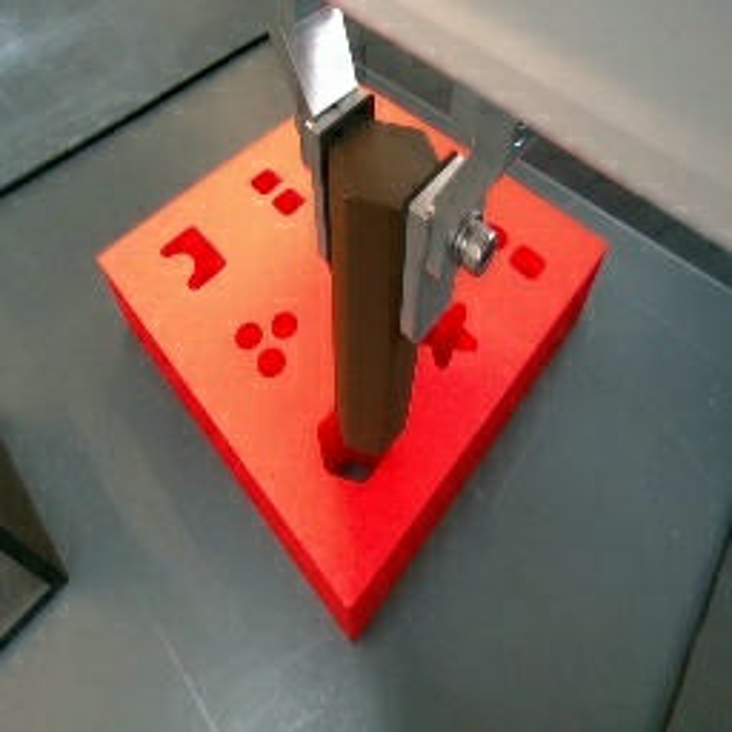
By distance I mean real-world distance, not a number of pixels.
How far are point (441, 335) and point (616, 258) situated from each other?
0.19m

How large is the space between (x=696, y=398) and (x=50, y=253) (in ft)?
1.56

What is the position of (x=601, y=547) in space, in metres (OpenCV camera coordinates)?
(0.132, 0.074, 0.240)

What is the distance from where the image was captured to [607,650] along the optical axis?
0.22 meters

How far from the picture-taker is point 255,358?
0.24m

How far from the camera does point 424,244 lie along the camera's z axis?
0.12 metres

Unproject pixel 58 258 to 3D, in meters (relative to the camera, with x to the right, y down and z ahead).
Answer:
(-0.238, -0.064, 0.351)

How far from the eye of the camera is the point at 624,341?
30.3cm

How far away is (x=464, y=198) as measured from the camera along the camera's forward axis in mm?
111

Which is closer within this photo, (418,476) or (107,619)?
(418,476)

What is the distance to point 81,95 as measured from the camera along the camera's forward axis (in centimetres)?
41.7

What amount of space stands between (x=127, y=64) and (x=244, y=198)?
24.4 centimetres

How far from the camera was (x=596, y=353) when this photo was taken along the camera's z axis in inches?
11.79

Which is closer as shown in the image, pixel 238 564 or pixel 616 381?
pixel 238 564

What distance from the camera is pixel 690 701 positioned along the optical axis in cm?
19.6

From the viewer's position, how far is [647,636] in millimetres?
220

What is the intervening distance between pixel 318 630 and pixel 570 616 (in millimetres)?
128

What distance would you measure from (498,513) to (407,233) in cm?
16.9

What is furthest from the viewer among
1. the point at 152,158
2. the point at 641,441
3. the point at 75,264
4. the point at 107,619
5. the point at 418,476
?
the point at 152,158

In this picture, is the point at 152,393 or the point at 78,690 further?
the point at 152,393

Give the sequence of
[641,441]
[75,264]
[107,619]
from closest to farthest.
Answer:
1. [107,619]
2. [641,441]
3. [75,264]

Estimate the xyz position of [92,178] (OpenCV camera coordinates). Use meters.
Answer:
(-0.239, -0.127, 0.398)

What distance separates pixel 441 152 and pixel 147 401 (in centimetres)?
23.9
